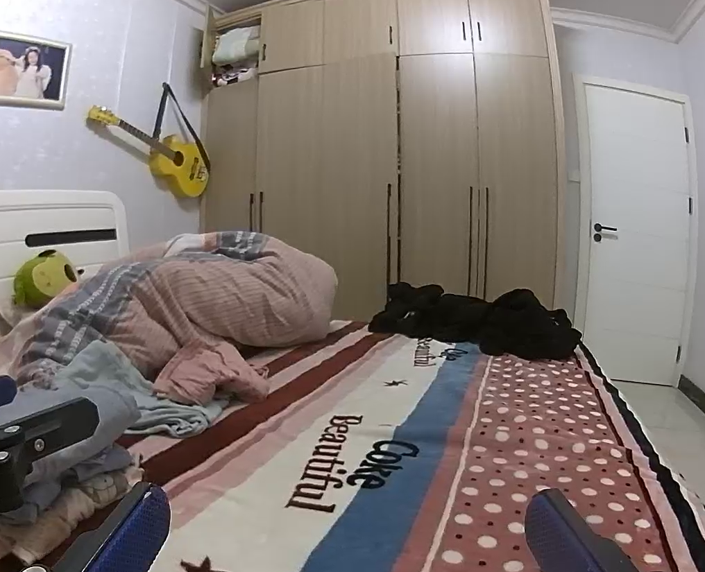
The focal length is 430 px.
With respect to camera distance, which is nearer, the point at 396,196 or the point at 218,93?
the point at 396,196

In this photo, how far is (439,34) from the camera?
6.725 feet

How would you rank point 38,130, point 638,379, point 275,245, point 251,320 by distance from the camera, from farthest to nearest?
point 638,379, point 38,130, point 275,245, point 251,320

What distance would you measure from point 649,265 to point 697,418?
1011mm

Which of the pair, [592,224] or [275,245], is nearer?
[275,245]

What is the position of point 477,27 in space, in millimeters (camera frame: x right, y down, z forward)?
(670, -1458, 1983)

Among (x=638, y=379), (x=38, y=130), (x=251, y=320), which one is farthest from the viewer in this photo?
(x=638, y=379)

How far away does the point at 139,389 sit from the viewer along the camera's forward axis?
727 millimetres

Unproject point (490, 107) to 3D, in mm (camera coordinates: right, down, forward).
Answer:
(707, -954, 2024)

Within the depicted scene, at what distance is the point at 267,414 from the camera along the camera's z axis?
0.69 m

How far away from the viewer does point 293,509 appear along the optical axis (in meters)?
0.41

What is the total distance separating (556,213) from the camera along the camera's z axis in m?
1.98

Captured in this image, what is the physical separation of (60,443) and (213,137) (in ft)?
8.98

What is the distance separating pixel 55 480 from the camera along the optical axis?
33.0 cm

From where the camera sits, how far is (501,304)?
1.12 m

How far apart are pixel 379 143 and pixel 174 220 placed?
128.4cm

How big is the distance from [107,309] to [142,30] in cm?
211.4

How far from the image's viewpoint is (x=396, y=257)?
7.404 feet

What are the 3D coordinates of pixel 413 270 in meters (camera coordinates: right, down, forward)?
(0.316, -0.084, 2.237)

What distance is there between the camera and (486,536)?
349 millimetres

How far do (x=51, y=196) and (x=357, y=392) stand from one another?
5.280 feet

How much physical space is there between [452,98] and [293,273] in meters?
1.49

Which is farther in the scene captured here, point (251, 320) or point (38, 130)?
point (38, 130)
